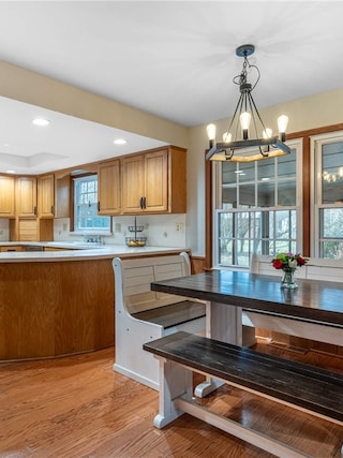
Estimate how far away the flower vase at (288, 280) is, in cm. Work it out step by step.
Endpoints: (289, 269), (289, 289)
Physical span: about 13.9 cm
Span in the image = 289 - 269 = 20 px
Focal length: about 330 px
Depth = focal length * physical span / span in the image = 330 * 13.9 / 20 = 229.3 cm
